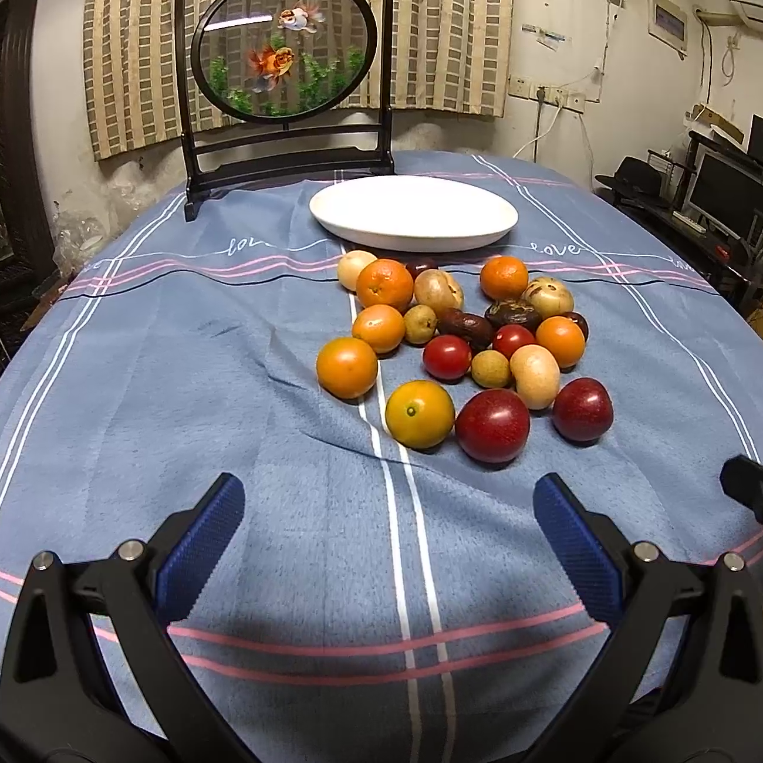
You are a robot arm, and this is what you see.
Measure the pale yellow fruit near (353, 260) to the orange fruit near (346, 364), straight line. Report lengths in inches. 5.1 inches.
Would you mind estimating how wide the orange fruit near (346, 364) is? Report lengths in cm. 3.8 centimetres.
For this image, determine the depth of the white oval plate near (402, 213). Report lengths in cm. 44.9 centimetres.
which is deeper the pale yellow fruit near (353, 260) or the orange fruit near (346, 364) The pale yellow fruit.
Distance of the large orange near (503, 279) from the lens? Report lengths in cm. 29.4 centimetres.
